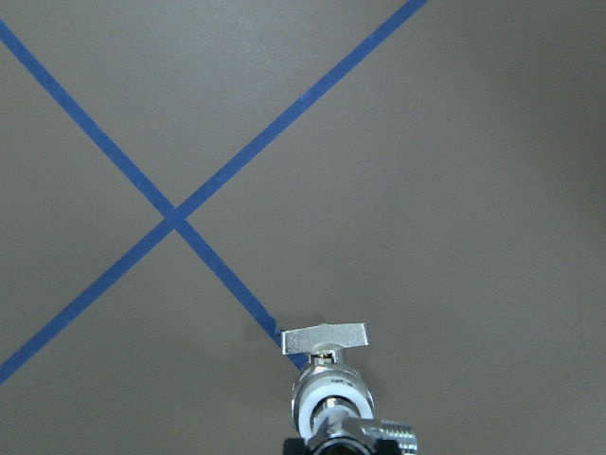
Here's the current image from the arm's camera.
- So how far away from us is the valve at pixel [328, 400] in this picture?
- The valve at pixel [328, 400] sits about 8.0 inches away.
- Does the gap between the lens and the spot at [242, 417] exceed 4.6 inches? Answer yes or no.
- yes
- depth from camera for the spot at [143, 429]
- I'd say 11.3 inches.
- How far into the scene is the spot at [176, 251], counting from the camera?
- 11.9 inches or so.
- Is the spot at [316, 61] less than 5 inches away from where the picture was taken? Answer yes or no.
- no
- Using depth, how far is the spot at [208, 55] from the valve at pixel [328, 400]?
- It comes to 9.8 inches.
